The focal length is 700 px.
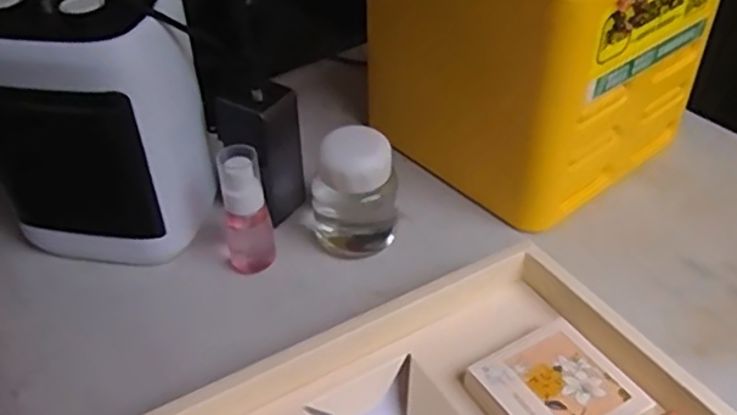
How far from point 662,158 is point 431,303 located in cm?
34.6

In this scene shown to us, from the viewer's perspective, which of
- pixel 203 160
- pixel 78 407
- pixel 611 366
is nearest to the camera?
pixel 611 366

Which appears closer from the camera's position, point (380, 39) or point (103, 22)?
point (103, 22)

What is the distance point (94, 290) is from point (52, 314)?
0.04m

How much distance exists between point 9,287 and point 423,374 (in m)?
0.37

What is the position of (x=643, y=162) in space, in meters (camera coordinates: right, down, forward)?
(0.281, -0.046, 0.719)

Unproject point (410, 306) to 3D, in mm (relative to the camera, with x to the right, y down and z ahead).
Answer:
(30, 71, 508)

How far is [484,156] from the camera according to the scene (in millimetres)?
654

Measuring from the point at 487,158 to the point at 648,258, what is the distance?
168 millimetres

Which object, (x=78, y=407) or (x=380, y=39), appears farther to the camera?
(x=380, y=39)

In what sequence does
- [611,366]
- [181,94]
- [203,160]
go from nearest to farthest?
[611,366]
[181,94]
[203,160]

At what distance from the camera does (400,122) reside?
696mm

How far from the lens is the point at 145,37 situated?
505 millimetres

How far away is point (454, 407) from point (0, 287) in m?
0.41

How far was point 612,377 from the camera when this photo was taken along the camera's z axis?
0.46 m

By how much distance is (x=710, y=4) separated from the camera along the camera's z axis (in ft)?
2.10

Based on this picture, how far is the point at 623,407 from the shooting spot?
442 mm

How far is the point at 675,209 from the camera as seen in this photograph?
668mm

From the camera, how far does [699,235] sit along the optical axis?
64.3 cm

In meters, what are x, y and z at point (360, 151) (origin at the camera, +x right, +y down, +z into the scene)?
(-0.007, -0.046, 0.572)

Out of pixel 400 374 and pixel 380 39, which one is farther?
pixel 380 39

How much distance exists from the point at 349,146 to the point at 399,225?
11.7 cm

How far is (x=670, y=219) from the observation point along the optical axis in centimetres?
66.0
